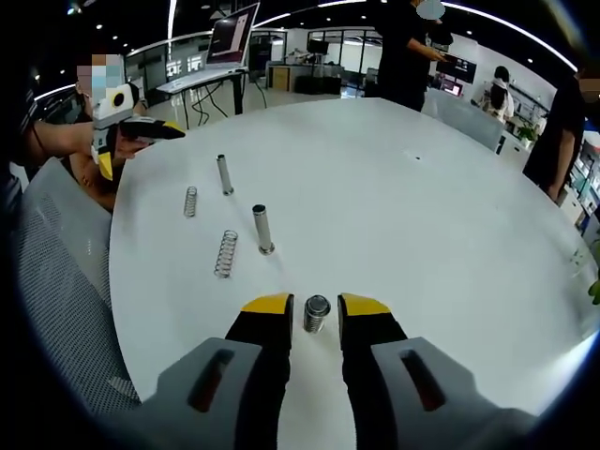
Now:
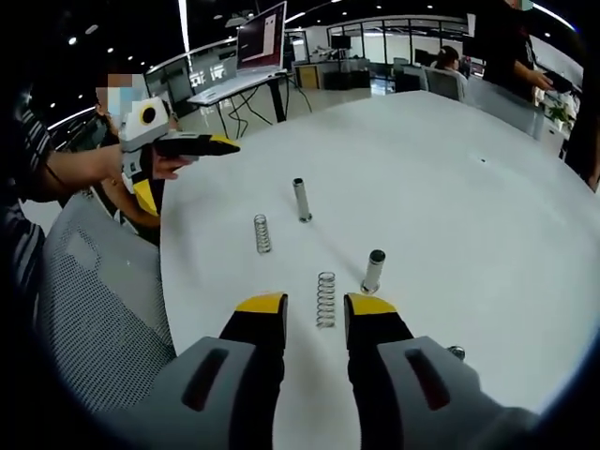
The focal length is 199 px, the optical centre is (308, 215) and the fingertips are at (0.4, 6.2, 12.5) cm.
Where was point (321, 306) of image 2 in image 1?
[221, 259]
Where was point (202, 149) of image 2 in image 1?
[156, 133]
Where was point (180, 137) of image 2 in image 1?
[140, 120]
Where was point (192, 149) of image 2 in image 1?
[149, 132]
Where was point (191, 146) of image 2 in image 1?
[148, 129]
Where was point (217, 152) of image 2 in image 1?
[167, 136]
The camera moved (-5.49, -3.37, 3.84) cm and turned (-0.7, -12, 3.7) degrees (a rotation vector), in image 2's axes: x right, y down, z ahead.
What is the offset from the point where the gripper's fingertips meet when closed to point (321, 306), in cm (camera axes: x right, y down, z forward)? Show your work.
Match in image 1: (221, 259)
Lens distortion: too large to triangulate
Estimated depth ~ 16.1 cm
Right of the camera ~ 1.1 cm
Down from the camera ~ 7.9 cm
From the fingertips = (right, down, depth) - fingertips = (1.1, 7.9, 16.1) - (0.4, 6.2, 12.5) = (0.7, 1.7, 3.6) cm
Is that point where the fingertips would close? no
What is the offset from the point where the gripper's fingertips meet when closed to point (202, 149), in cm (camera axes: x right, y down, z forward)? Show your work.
Match in image 1: (156, 133)
Lens distortion: too large to triangulate
Estimated depth ~ 23.6 cm
Right of the camera ~ -14.5 cm
Down from the camera ~ -9.1 cm
From the fingertips = (right, down, depth) - fingertips = (-14.5, -9.1, 23.6) - (0.4, 6.2, 12.5) = (-14.9, -15.3, 11.1) cm
Is that point where the fingertips would close? no
